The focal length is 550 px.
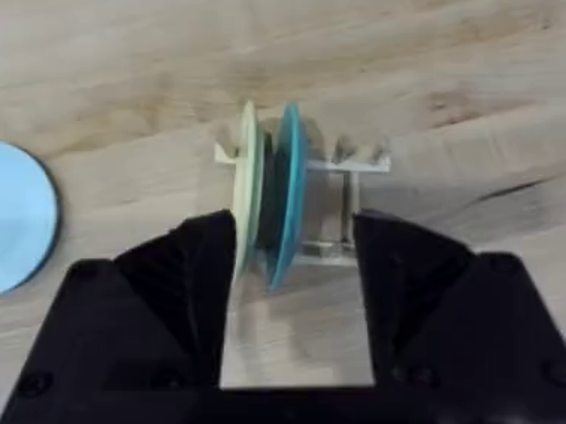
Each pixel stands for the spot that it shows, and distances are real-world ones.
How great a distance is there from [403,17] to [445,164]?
0.12 m

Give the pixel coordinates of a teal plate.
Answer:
(287,193)

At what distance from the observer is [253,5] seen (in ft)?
1.36

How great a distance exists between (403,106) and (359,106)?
33 mm

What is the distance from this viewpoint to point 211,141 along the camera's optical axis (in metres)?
0.41

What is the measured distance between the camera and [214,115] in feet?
1.34

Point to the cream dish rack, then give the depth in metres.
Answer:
(351, 164), 0.396 metres

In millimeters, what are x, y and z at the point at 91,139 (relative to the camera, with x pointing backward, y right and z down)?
(-409, -143, -55)

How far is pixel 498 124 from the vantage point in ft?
1.32

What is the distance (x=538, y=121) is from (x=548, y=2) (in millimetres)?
95

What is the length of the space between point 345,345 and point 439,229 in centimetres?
10.7

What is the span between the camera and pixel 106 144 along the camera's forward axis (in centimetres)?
40.9

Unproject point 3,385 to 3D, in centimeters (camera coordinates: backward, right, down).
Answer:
(-39.4, -19.7, 12.2)

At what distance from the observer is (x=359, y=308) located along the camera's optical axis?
1.287 ft

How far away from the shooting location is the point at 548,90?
40.3 cm

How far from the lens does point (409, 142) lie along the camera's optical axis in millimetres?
402

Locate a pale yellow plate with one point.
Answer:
[247, 178]
